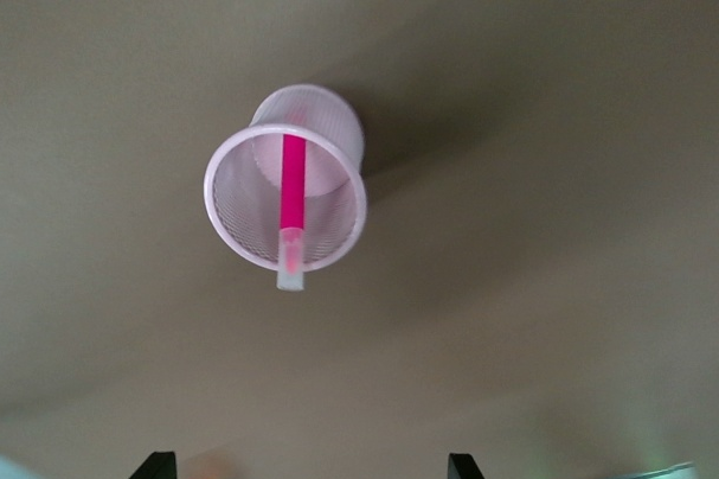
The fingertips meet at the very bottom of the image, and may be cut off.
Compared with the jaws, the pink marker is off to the left.
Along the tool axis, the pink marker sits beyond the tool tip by 103 mm.
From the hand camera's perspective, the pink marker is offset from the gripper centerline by 83 mm up.
